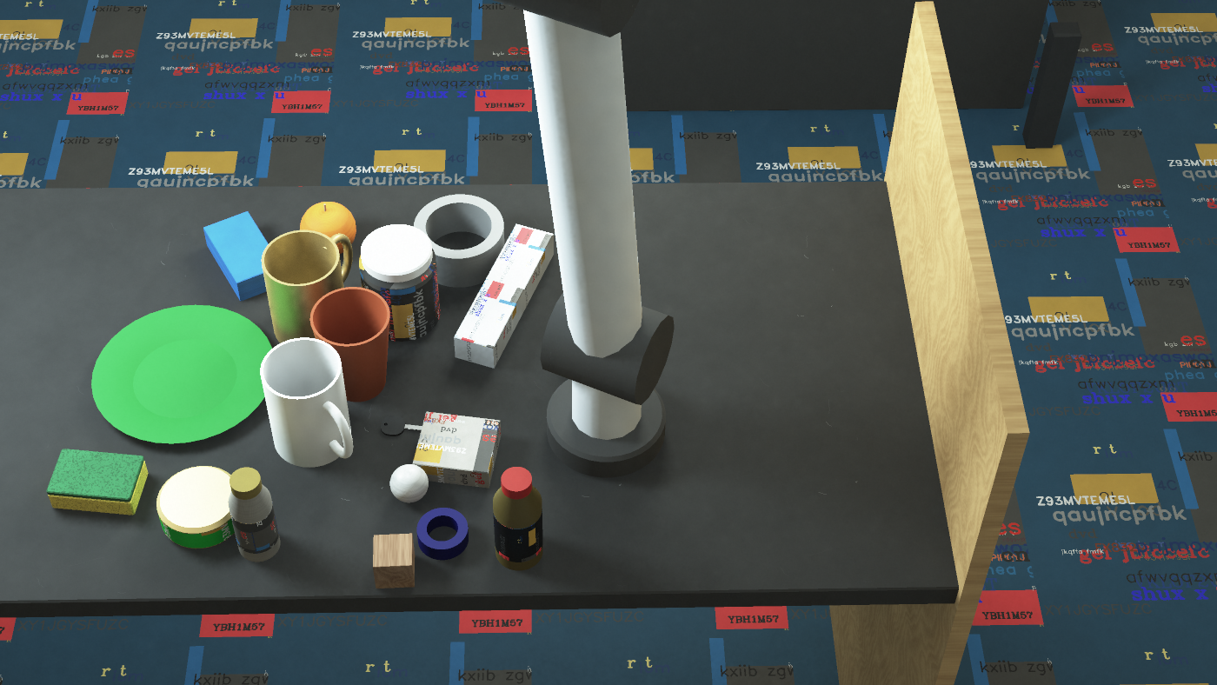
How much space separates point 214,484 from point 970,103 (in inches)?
79.03

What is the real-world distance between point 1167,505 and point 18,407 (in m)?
1.76

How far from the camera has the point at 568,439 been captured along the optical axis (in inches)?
76.29

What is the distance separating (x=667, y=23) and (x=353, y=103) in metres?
0.62

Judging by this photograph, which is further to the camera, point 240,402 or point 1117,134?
point 1117,134

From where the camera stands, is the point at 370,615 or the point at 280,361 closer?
the point at 280,361

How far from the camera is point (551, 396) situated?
198.0 centimetres

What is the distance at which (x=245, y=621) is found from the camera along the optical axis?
107.37 inches

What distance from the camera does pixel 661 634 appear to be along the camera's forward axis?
107.19 inches

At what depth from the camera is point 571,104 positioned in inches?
59.07

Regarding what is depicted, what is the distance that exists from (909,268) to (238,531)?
807mm

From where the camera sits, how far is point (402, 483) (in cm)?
189.7

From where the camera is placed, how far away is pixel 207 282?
6.966 feet

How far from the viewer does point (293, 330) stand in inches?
79.90

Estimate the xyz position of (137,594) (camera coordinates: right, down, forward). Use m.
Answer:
(-0.470, 0.251, 1.846)

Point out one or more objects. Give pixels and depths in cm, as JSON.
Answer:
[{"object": "bottle", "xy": [517, 521], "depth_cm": 180.6}, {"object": "plate", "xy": [181, 374], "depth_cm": 202.8}]

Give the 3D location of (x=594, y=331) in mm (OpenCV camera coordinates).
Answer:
(-14, -11, 1793)

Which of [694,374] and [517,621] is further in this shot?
[517,621]
